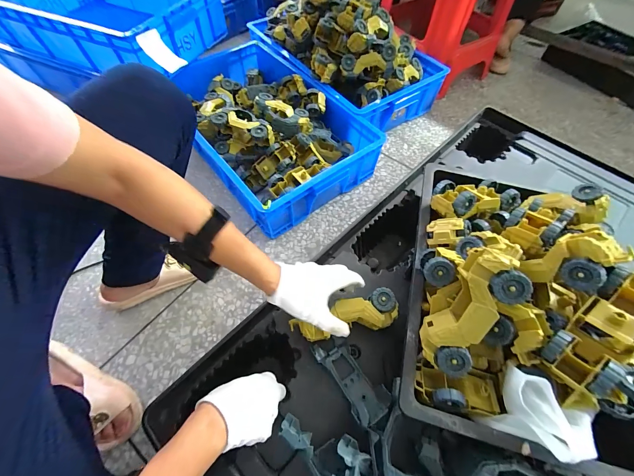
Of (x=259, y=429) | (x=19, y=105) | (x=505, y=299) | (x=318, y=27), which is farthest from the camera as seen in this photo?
(x=318, y=27)

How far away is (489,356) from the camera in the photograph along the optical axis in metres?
0.388

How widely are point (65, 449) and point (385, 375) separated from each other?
1.359 feet

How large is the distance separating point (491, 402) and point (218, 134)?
0.763 m

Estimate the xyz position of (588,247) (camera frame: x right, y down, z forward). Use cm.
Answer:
(32.0, 1.2, 32.4)

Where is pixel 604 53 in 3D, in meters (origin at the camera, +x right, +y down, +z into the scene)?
(1.009, -0.647, 0.969)

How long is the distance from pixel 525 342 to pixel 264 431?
34.2 cm

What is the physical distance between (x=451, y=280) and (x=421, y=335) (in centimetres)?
8.4

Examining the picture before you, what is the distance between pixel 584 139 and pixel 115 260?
53.06 inches

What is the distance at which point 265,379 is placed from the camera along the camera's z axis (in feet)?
1.318

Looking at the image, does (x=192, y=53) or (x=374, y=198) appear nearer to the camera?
(x=374, y=198)

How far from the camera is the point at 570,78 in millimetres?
1050

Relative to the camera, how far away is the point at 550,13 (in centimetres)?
128.4

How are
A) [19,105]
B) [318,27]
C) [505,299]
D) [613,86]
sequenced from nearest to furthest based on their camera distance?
[19,105]
[505,299]
[318,27]
[613,86]

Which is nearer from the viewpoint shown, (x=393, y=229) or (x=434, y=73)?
(x=393, y=229)

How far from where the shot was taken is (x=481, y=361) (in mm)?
383

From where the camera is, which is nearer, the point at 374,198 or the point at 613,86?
the point at 374,198

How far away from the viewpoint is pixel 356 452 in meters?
0.354

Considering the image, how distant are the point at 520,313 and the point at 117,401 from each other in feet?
2.124

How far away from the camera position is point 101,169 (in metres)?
0.271

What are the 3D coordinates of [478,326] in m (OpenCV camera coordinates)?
(0.189, 0.104, 0.322)

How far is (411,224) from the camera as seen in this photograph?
66.8 cm

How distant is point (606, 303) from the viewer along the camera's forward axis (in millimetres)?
323
